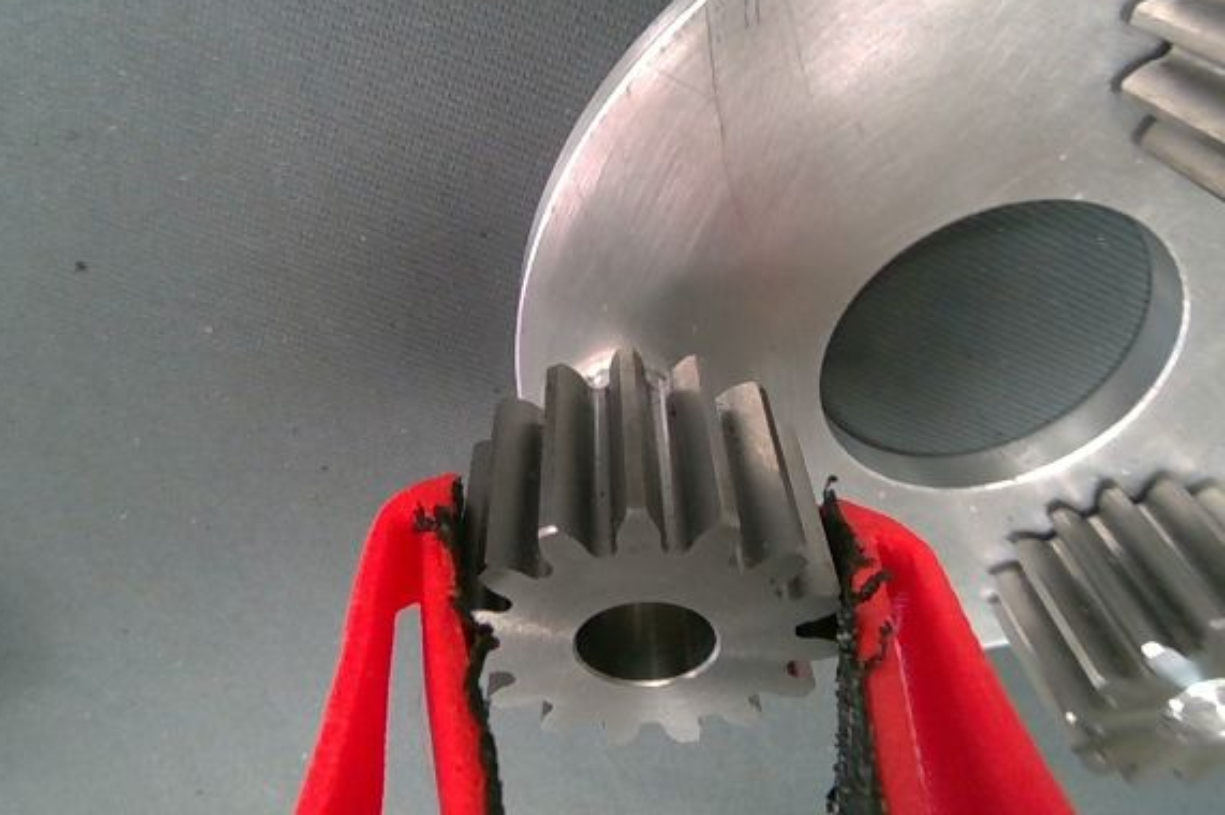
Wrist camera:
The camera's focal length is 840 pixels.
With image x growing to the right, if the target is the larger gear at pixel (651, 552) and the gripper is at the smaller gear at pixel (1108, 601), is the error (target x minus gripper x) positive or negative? Negative.
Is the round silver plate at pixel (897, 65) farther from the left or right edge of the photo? Left.
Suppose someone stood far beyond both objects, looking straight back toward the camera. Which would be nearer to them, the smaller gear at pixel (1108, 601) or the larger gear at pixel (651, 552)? The smaller gear.
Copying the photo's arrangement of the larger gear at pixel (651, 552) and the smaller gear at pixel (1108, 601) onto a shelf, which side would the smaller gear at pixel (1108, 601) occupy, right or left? Right.
